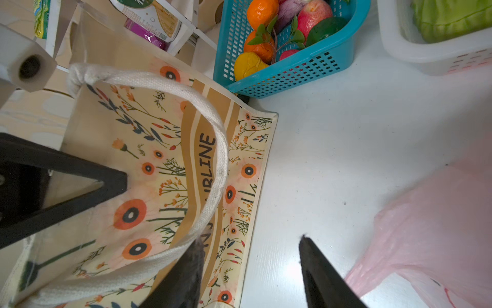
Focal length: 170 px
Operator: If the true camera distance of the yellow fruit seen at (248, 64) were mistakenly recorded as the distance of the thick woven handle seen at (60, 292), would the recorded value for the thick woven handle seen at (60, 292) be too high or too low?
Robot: too high
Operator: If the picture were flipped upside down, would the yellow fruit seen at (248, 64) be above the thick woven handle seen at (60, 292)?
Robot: no
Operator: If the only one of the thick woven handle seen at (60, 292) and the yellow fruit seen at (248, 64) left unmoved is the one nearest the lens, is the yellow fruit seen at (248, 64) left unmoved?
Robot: no
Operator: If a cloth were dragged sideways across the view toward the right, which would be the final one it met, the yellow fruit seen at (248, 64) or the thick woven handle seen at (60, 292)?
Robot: the yellow fruit
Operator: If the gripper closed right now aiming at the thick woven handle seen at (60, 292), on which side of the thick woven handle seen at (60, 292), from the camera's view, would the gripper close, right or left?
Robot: right
